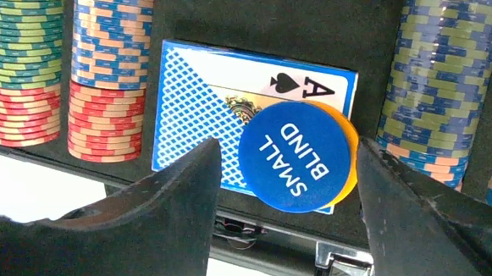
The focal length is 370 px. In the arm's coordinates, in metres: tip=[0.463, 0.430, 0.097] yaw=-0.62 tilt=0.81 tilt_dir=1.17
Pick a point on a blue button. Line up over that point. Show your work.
Blue button: pixel (295, 157)
Going straight down, the gripper lands at: (290, 141)
Error right in the picture ≈ 0.002 m
Error up in the picture ≈ -0.007 m
Picture right, in the arm's axes = (cos(yaw), sin(yaw)) = (cos(-0.62), sin(-0.62)) = (0.814, -0.581)
Picture up, in the arm's axes = (-sin(yaw), cos(yaw)) = (0.581, 0.814)
Move = error right · picture right + error up · picture up = 0.002 · (0.814, -0.581) + (-0.007) · (0.581, 0.814) = (-0.002, -0.007) m
Goal = tip + move = (0.463, 0.430) + (-0.002, -0.007) = (0.461, 0.423) m
Distance to move = √((-0.002)² + (-0.007)²) = 0.007 m
Lined up before the move (within 0.02 m)? 0.007 < 0.02, so yes
